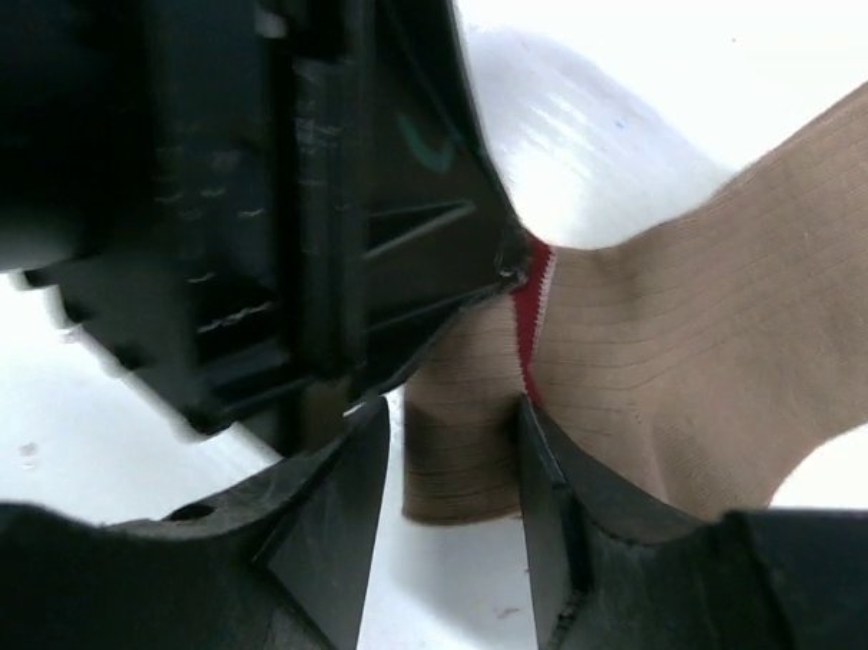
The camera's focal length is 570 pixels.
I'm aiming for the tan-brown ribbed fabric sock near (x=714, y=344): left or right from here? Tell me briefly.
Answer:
right
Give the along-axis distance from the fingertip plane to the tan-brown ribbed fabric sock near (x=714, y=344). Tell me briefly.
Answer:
0.019 meters from the fingertips.
